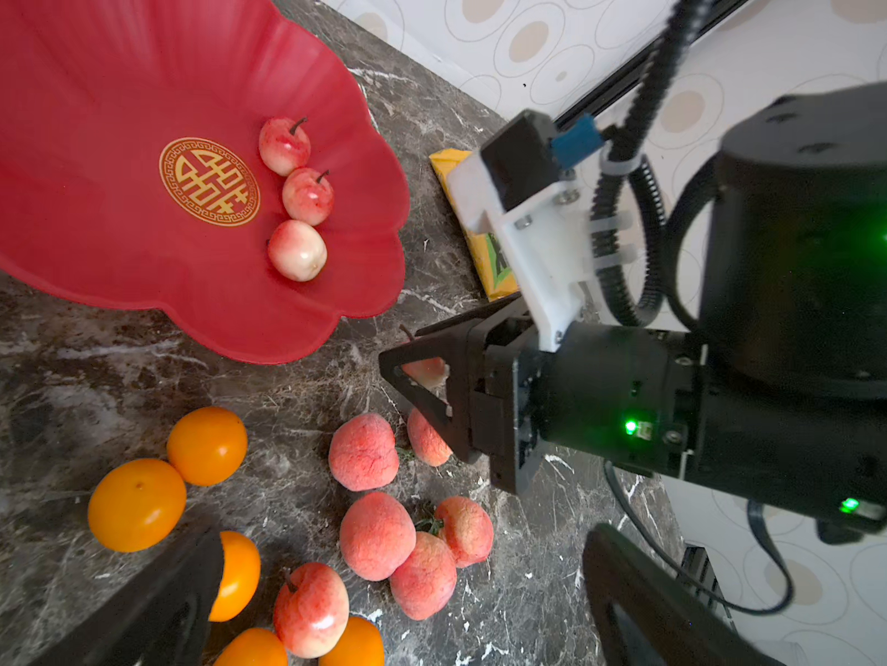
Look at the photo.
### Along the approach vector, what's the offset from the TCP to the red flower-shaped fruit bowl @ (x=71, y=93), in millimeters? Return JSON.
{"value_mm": 165}

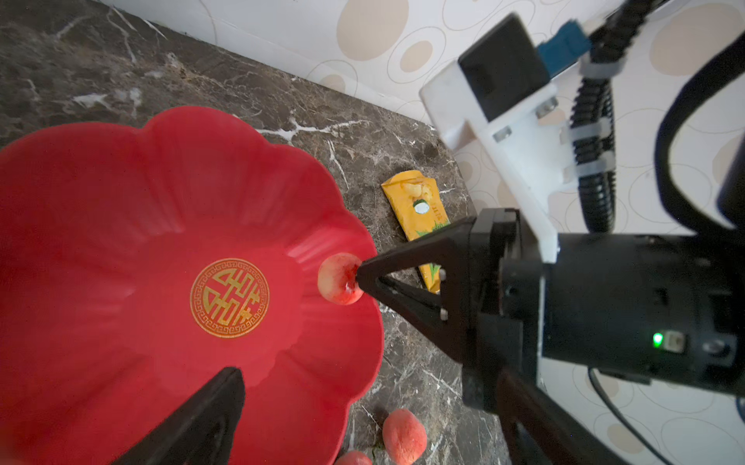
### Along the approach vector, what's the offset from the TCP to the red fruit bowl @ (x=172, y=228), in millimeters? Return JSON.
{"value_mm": 116}

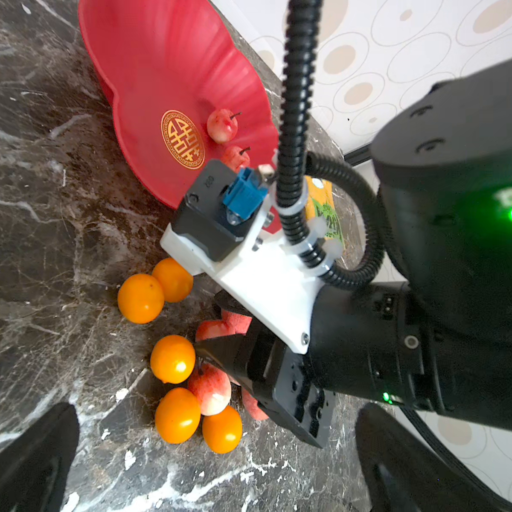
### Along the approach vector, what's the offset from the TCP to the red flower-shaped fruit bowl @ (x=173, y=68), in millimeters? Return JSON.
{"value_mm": 297}

